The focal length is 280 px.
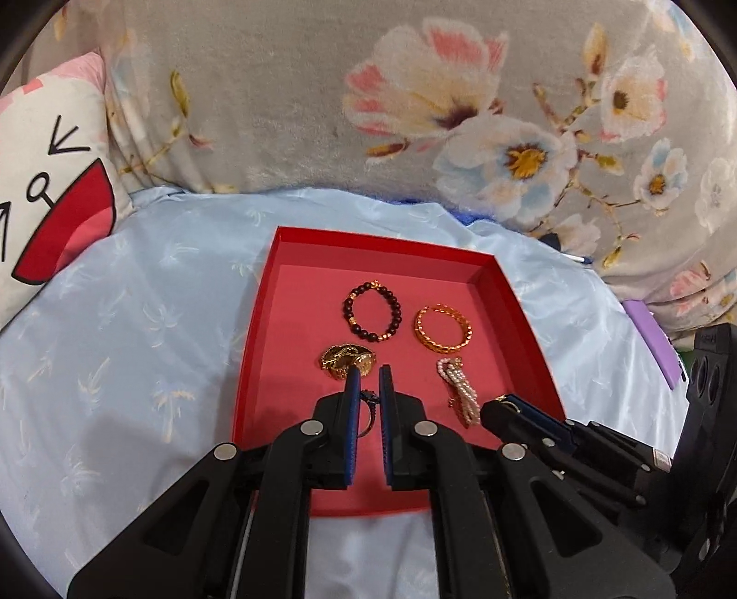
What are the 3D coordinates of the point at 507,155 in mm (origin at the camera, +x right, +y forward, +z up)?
(192, 322, 198)

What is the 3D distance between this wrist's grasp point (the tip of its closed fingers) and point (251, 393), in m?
0.09

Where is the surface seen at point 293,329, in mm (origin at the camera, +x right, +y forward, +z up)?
(-65, 240, -26)

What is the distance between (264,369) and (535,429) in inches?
7.53

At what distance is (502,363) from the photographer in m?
0.26

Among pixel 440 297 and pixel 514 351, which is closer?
pixel 514 351

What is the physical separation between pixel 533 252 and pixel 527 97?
0.24 meters

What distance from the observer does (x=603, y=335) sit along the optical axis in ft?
1.11

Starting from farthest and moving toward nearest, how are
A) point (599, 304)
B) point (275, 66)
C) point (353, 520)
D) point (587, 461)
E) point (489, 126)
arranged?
point (599, 304)
point (489, 126)
point (275, 66)
point (353, 520)
point (587, 461)

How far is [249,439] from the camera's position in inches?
6.31

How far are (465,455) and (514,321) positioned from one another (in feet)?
0.75

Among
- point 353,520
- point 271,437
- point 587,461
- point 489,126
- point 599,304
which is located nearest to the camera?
point 587,461

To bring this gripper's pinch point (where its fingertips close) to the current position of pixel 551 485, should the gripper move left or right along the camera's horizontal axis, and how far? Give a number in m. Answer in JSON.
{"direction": "right", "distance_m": 0.047}

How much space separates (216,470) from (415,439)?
0.185 feet

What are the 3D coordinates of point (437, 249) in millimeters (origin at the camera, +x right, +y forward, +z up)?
(73, 293, 52)

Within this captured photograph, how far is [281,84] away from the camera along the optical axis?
248 mm

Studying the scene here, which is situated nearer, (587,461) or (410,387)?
(587,461)

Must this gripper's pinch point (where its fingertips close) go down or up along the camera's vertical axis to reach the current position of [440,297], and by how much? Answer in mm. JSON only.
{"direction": "up", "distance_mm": 36}

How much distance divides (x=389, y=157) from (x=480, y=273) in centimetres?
19.1

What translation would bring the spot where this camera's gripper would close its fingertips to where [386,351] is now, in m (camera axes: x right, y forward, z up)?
(0.016, 0.116, -0.011)

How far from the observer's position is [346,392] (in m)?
0.10

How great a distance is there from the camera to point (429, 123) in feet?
0.97

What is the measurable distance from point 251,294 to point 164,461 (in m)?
0.17

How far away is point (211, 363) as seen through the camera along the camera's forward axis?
19.8cm

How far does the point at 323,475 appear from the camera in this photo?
0.07 meters

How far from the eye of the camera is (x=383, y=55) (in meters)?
0.22

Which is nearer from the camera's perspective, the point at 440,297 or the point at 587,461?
the point at 587,461
